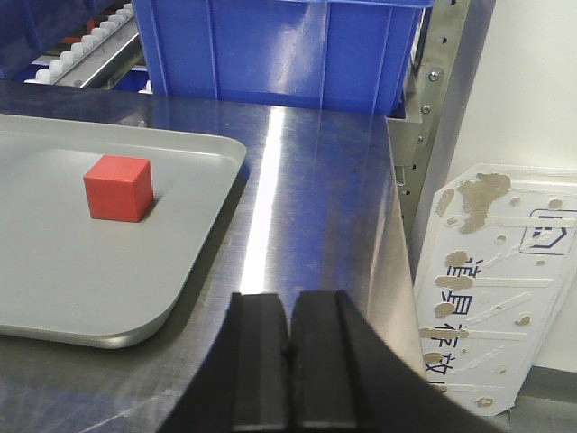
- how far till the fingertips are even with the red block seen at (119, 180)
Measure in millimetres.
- Approximately 199 millimetres.
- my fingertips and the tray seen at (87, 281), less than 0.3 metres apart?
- Yes
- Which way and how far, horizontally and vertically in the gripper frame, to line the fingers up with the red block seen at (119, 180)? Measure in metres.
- Shift 0.117 metres to the left and 0.029 metres down.
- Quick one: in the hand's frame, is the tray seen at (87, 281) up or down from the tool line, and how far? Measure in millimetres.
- The up/down offset of the tray seen at (87, 281) from the tool axis, in gripper coordinates, is 76 millimetres down.
